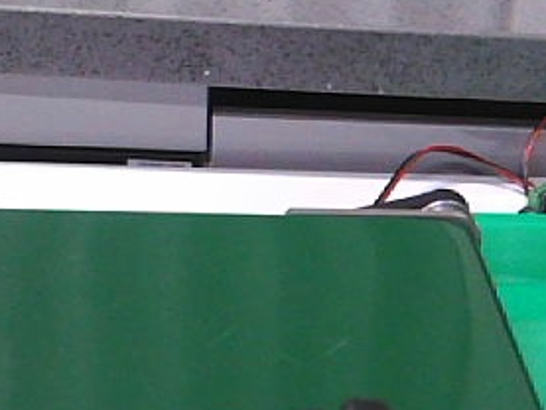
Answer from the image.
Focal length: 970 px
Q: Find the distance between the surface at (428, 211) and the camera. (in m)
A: 0.395 m
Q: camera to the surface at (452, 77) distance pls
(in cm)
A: 53.8 cm
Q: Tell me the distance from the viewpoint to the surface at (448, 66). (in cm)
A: 53.5 cm
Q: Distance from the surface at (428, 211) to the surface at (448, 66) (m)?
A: 0.164 m
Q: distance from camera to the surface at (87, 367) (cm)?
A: 30.2 cm
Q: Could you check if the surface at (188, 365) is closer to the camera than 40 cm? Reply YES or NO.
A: YES
